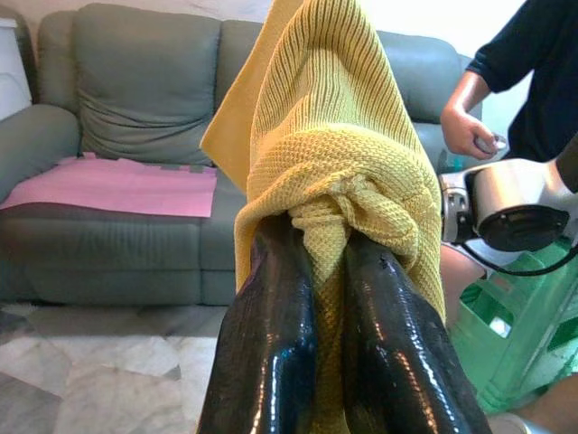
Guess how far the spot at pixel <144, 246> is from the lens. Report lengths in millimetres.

1034 mm

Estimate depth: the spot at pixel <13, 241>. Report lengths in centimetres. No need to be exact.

96 cm

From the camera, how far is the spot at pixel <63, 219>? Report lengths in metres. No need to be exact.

0.96 m

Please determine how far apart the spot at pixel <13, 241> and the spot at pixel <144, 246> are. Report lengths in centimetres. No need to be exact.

33 cm

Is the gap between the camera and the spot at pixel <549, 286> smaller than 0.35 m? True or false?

false

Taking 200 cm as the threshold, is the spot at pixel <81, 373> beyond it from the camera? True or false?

false

